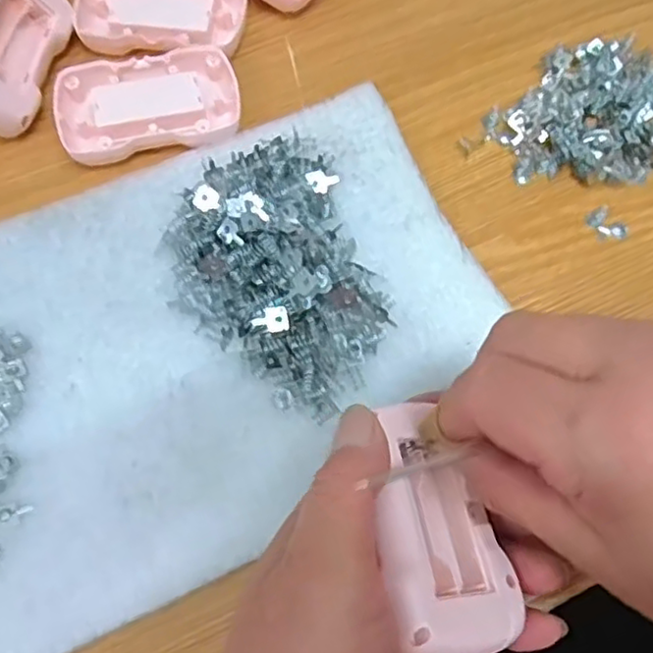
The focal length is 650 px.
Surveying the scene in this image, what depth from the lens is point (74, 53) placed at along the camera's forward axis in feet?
1.17

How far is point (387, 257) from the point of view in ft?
0.99

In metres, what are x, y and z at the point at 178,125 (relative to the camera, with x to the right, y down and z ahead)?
(-0.074, -0.100, 0.327)

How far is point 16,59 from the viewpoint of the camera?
328 millimetres

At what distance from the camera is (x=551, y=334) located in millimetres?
192

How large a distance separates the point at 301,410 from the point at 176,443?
0.177 ft

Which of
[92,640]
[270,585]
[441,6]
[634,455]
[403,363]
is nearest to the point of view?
[634,455]

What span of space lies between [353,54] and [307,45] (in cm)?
2.6

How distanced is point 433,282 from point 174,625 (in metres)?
0.18

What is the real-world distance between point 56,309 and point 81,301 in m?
0.01

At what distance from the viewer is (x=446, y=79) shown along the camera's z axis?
1.175ft

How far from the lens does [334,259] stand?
28.8cm

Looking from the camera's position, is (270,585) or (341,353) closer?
(270,585)

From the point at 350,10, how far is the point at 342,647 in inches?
13.24

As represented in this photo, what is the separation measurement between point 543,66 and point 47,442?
315 mm

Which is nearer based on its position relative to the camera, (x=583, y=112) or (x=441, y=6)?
(x=583, y=112)

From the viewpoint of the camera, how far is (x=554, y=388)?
178 millimetres

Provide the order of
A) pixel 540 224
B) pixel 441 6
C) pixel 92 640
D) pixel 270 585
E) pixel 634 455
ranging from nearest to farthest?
pixel 634 455
pixel 270 585
pixel 92 640
pixel 540 224
pixel 441 6

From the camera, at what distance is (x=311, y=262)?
0.925ft

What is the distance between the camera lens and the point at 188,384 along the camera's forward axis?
27.9 centimetres

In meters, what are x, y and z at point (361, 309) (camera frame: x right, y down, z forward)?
(0.015, -0.007, 0.284)

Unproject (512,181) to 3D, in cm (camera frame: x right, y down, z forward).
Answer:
(9.4, -7.4, 33.0)

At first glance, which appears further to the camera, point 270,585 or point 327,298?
point 327,298
